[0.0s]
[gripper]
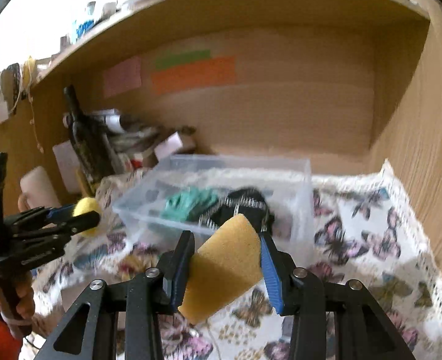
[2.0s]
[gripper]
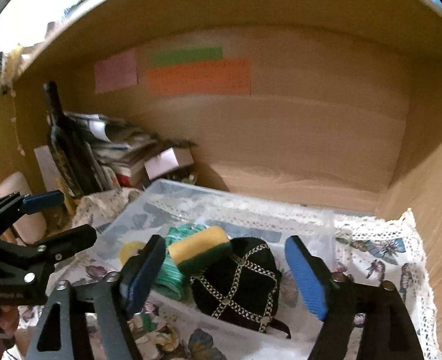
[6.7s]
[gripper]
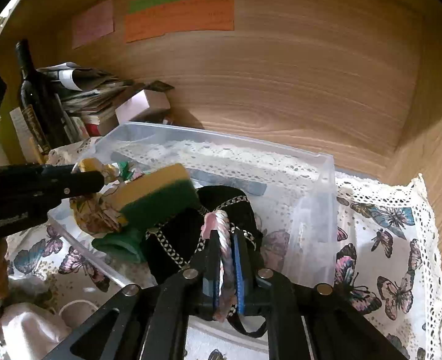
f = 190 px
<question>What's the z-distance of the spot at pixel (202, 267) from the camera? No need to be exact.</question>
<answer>about 81 millimetres</answer>
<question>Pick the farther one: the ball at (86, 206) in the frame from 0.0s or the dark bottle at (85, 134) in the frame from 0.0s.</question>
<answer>the dark bottle</answer>
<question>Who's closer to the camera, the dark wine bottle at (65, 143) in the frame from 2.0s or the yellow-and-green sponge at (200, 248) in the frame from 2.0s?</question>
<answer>the yellow-and-green sponge</answer>
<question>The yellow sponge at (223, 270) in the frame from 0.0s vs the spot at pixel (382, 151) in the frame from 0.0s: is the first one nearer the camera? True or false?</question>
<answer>true</answer>
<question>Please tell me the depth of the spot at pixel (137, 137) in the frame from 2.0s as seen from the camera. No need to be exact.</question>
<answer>about 354 millimetres</answer>
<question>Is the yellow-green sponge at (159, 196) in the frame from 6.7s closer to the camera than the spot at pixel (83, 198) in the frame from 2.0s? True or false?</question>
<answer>true</answer>
